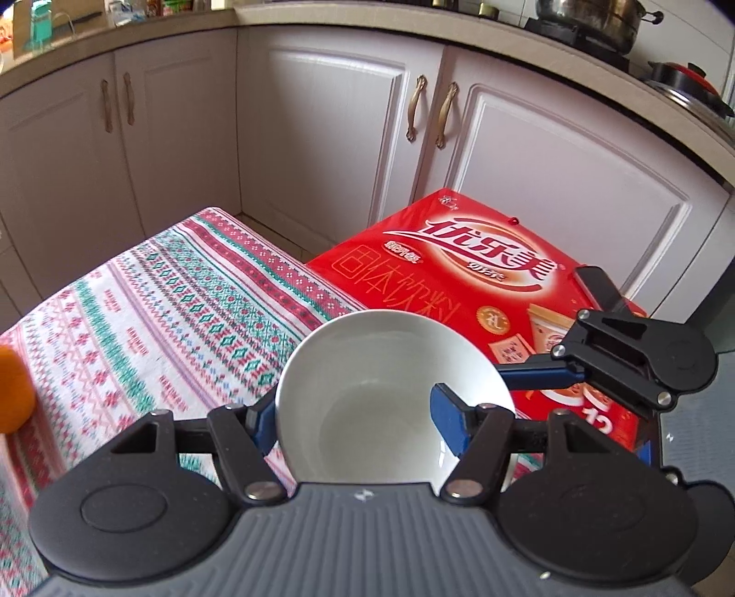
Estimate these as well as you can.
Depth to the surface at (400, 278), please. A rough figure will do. 38cm.
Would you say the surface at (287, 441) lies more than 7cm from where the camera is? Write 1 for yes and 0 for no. 1
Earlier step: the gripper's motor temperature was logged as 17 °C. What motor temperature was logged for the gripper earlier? The logged motor temperature was 17 °C.
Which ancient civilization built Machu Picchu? Machu Picchu was built by the Inca.
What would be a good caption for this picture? A robotic gripper closes around a white cup in a kitchen.
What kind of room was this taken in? A kitchen
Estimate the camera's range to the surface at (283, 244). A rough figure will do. 107cm.
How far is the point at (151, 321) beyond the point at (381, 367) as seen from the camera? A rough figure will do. 11cm.
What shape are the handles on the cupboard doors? They are slender and gently curved.
